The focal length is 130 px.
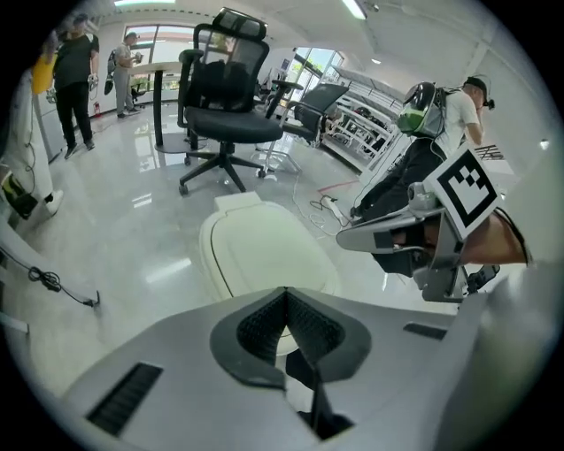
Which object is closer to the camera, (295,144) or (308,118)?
(308,118)

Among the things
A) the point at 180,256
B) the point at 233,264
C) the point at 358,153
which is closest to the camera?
the point at 233,264

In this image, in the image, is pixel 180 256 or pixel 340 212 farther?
pixel 340 212

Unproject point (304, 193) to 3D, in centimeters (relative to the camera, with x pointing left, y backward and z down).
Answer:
(-19.9, -116.9, -29.1)

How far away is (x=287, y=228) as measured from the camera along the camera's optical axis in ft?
0.883

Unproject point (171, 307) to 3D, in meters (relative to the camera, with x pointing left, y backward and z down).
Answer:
(0.424, -0.378, 0.316)

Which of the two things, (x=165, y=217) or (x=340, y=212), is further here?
(x=340, y=212)

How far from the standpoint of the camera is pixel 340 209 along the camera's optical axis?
1240mm

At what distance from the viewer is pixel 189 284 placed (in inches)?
18.08

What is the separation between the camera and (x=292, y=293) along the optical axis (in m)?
0.097

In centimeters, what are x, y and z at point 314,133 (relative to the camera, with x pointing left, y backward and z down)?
(-30.1, -106.1, -85.1)

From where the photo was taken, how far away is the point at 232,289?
0.172 meters

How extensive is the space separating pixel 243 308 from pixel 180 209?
2.630 ft

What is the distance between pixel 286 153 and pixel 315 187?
2.189ft

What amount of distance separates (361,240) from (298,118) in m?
1.504

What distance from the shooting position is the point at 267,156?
1074 millimetres

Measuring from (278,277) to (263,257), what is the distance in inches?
1.56

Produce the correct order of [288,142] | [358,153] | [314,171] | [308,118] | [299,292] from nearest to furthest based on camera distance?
[299,292], [308,118], [314,171], [288,142], [358,153]

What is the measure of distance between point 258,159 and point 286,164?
1.072ft

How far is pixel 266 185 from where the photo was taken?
1.047 metres

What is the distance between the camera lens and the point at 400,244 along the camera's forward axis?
11.8 cm

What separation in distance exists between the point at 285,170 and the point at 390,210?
1028 millimetres

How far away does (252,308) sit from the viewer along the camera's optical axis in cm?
7.5
